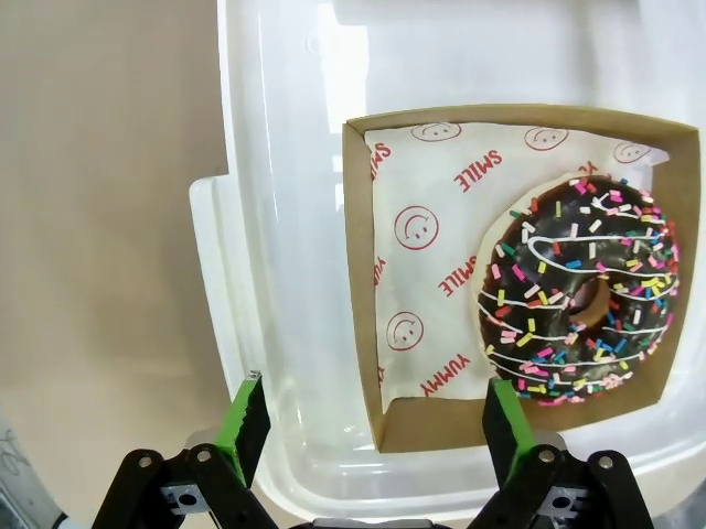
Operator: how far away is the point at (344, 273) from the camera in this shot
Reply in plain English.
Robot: From the viewpoint of this photo, the point at (344, 273) is 16.2 centimetres away.
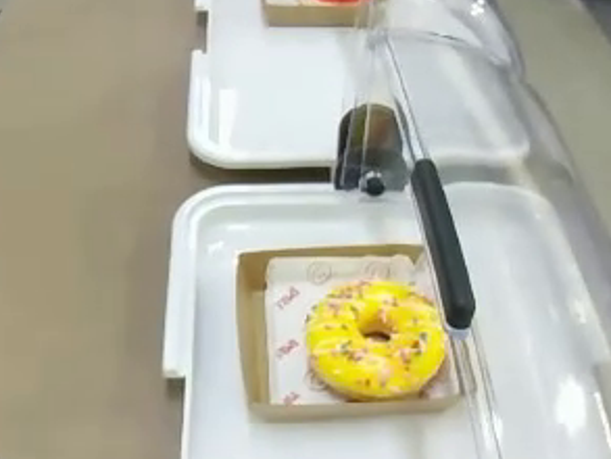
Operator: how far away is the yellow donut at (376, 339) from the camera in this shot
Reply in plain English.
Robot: From the viewpoint of this photo, the yellow donut at (376, 339) is 51.1 centimetres away.
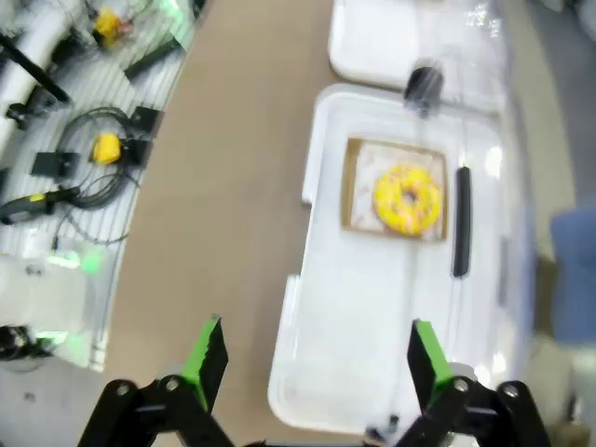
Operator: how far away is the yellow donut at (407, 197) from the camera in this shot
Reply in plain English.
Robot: From the viewpoint of this photo, the yellow donut at (407, 197) is 43.2 centimetres away.
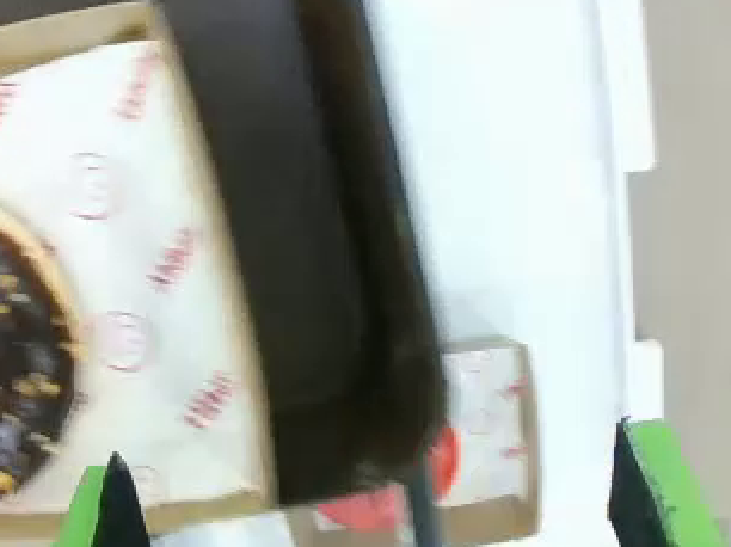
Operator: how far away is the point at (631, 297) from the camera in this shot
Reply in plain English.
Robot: From the viewpoint of this photo, the point at (631, 297) is 45.2 centimetres away.
